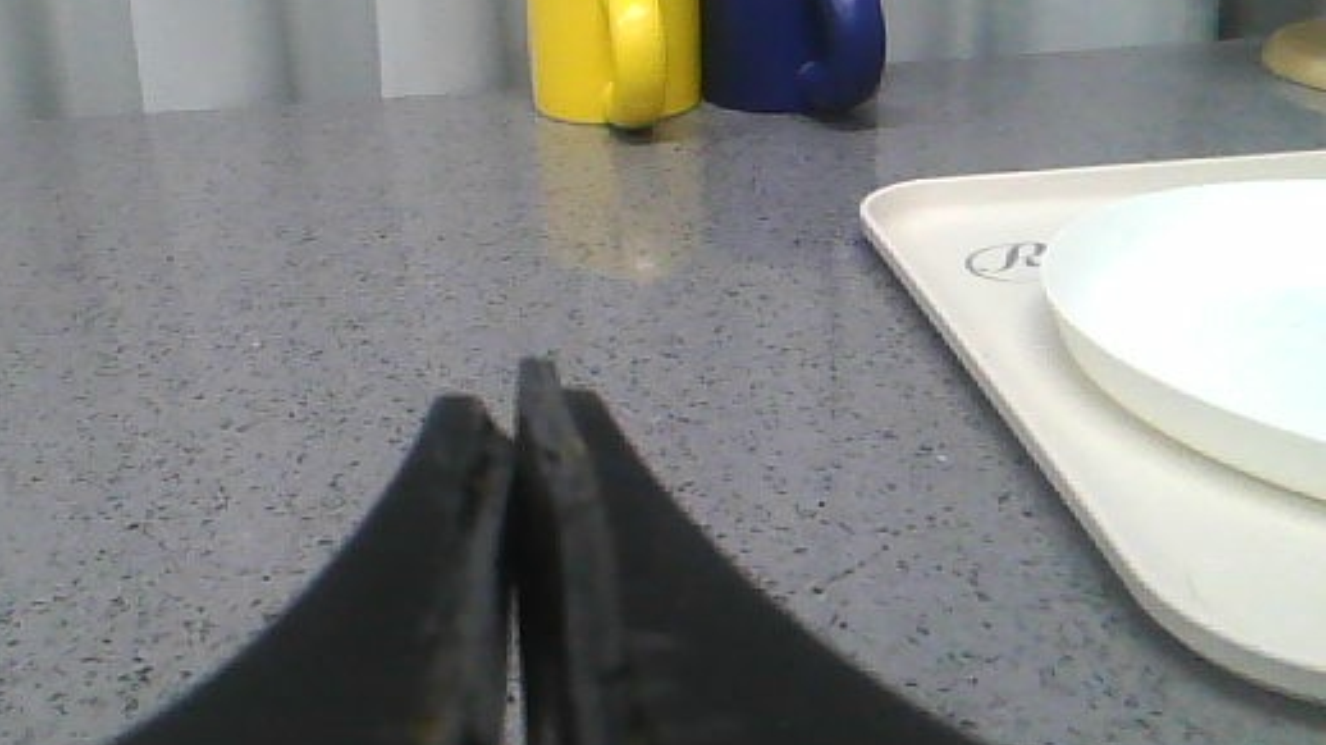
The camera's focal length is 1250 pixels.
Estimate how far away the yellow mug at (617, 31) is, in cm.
62.1
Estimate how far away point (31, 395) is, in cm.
38.4
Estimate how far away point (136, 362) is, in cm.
40.0
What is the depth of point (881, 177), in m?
0.514
